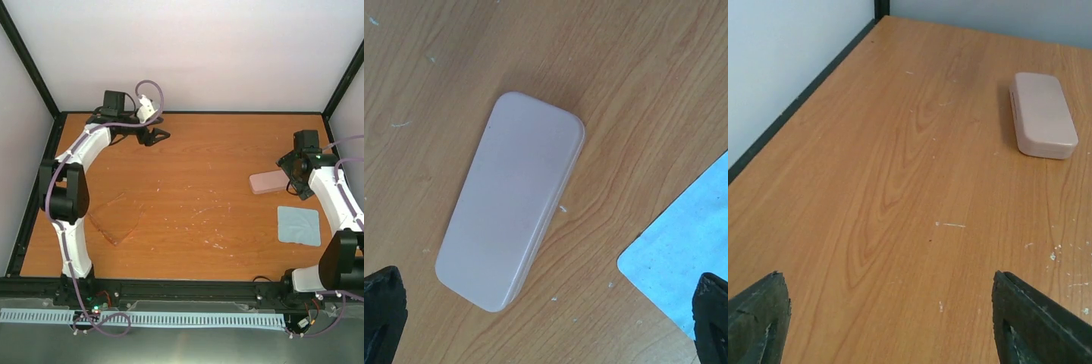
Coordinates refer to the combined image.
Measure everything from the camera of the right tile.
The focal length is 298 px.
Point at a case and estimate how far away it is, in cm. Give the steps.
Position in the image: (1044, 114)
Edges: (1013, 119), (1069, 111)
Size in the image = sqrt((1069 - 1013)^2 + (119 - 111)^2) = 57 px
Real size ≈ 7.5 cm
Distance = focal length * real size / size in the image = 298 * 7.5 / 57 = 39.2 cm
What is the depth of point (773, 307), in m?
0.085
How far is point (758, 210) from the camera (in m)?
0.346
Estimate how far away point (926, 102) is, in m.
0.472
